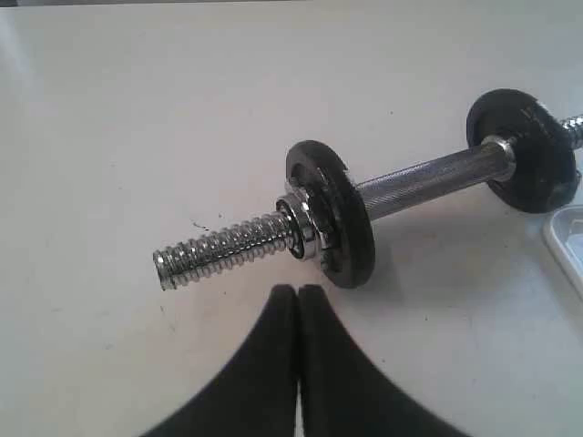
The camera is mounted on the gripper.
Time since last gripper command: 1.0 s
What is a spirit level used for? Checking whether a surface is level
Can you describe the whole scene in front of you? An adjustable dumbbell with two black plates and a shiny metal bar rests on a pale, plain surface. Part of a light-coloured object with a raised rim shows at the right edge. A dark shape, probably part of my gripper, reaches in from the bottom.
To grab the bar at (420, 178), do I steer left or right? Use a full sentence. The lateral correction needed for the bar at (420, 178) is to the right.
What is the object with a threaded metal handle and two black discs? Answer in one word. Dumbbell
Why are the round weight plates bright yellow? They aren't yellow; they're black.
Tell me how much farther the gripper must advance to line up with the bar at (420, 178). (in mm) Use a full sentence. The forward distance from the fingertips along the approach axis to the bar at (420, 178) is 139 mm.
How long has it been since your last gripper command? It has been 1.0 s since my last gripper command.
